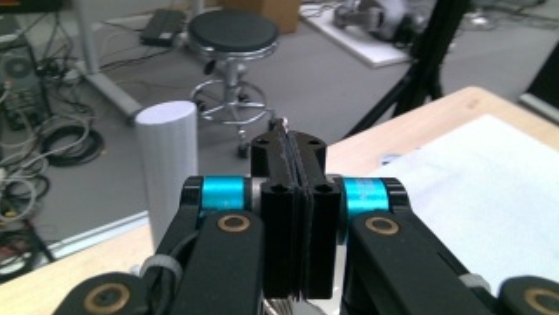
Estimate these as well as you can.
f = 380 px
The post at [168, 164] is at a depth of 12.4cm.
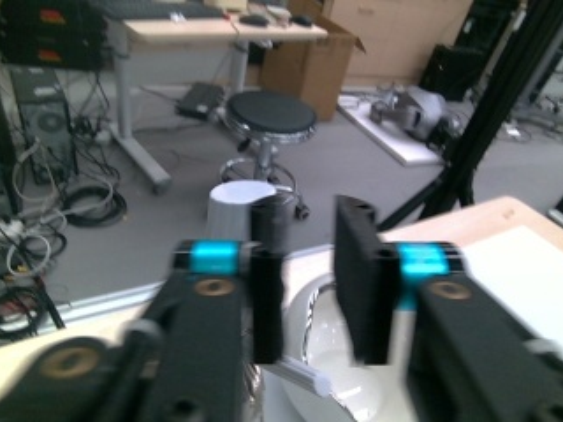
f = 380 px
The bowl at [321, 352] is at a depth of 33.9cm.
